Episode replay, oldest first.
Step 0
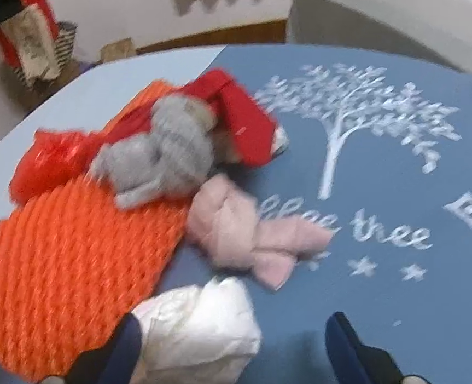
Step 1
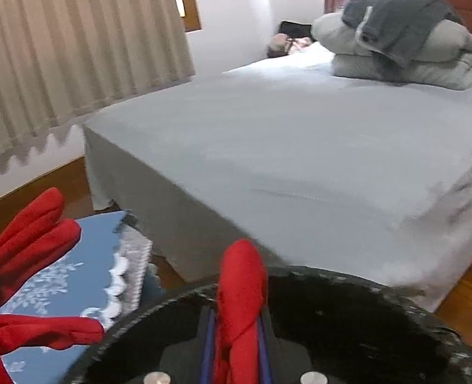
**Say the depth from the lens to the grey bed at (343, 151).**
Maybe 0.671 m.

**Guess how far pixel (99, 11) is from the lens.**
Its depth is about 1.871 m.

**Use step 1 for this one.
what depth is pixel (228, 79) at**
I'd estimate 1.754 m.

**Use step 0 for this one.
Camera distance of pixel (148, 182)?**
Looks like 0.162 m.

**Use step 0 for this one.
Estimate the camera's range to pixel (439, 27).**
0.657 m from the camera.

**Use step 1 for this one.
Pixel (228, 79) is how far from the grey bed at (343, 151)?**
Best guess: 1.232 m.

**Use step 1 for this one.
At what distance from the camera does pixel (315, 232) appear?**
0.479 m or so.

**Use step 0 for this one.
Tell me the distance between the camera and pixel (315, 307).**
Roughly 0.147 m.

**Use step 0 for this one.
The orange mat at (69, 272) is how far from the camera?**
0.131 m or so.

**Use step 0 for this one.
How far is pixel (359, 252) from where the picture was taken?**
Maybe 0.167 m.

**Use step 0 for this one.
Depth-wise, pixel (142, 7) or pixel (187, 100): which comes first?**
Pixel (187, 100) sits closer.

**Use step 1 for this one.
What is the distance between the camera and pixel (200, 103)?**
Maybe 1.300 m.

